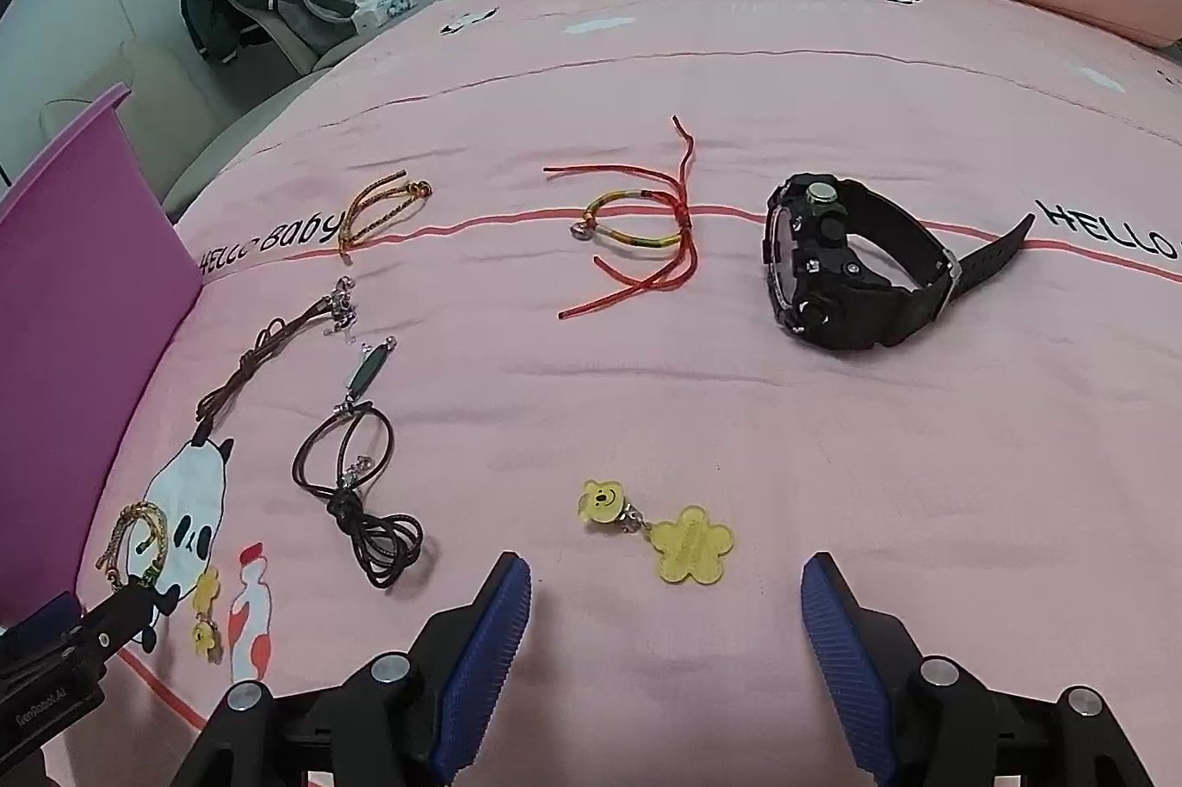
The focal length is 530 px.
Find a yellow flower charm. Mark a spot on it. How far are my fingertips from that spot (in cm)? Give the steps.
Where the fingertips would meet: pixel (672, 588), depth: about 12.9 cm
Yellow flower charm: pixel (664, 528), depth: about 13.9 cm
Ahead = object depth - fingertip depth = 13.9 - 12.9 = 1.0 cm
Right of the fingertips: about -0.2 cm
Down from the fingertips: about -1.4 cm
Total distance = sqrt(ahead^2 + right^2 + down^2) = sqrt(1.0^2 + (-0.2)^2 + (-1.4)^2) = 1.7 cm
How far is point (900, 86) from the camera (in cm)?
28.0
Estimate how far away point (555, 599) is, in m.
0.132
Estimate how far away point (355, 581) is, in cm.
14.0
